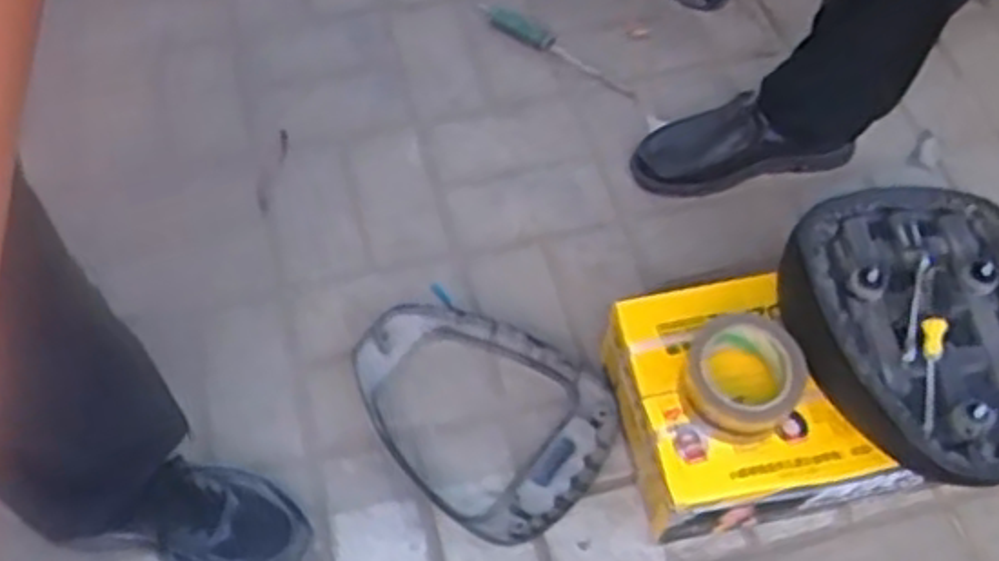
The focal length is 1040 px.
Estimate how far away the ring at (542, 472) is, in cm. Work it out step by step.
Opposite edges: (355, 346), (593, 484)
True size: about 27.7 cm
Size in the image = sqrt((593 - 355)^2 + (484 - 346)^2) = 275 px
Depth = focal length * true size / size in the image = 1040 * 27.7 / 275 = 104.8 cm
